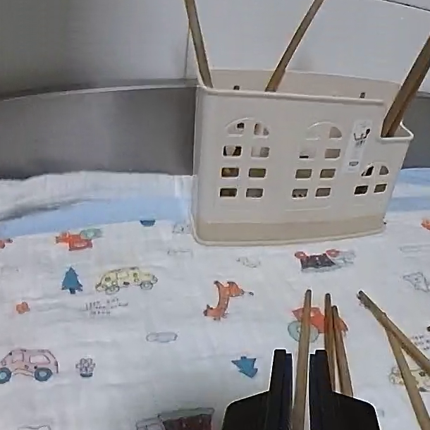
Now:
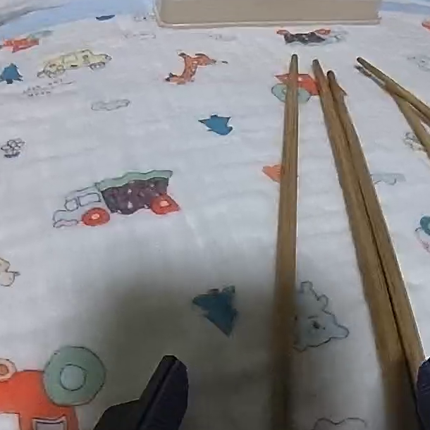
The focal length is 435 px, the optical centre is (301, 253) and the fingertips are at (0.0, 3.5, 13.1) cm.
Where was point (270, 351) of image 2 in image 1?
out of view
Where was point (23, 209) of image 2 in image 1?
[105, 429]
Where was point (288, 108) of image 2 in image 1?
[301, 348]
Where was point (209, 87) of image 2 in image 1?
[240, 324]
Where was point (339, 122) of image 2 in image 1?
[337, 363]
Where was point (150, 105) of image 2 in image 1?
[194, 340]
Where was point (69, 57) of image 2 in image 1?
[121, 273]
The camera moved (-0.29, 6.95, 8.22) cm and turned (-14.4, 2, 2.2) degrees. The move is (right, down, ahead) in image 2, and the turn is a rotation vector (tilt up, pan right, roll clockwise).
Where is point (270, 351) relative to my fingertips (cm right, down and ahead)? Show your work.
Same point in image 1: out of view, so can't triangulate
Estimated depth ≈ 14.0 cm
Right of the camera = (x - centre x) · depth / focal length = (270 - 301) · 14.0 / 435 = -1.0 cm
Down from the camera = (y - centre y) · depth / focal length = (351 - 253) · 14.0 / 435 = 3.2 cm
From the fingertips = (right, down, depth) - fingertips = (-1.0, 3.2, 14.0) - (0.0, 3.5, 13.1) = (-1.0, -0.3, 0.9) cm
Between the fingers? maybe
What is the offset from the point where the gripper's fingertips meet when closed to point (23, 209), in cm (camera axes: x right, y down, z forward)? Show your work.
Same point in image 1: (105, 429)
Lens distortion: too large to triangulate
Estimated depth ≈ 15.9 cm
Right of the camera ≈ -12.0 cm
Down from the camera ≈ -1.9 cm
From the fingertips = (right, down, depth) - fingertips = (-12.0, -1.9, 15.9) - (0.0, 3.5, 13.1) = (-12.0, -5.4, 2.8) cm
Between the fingers? no
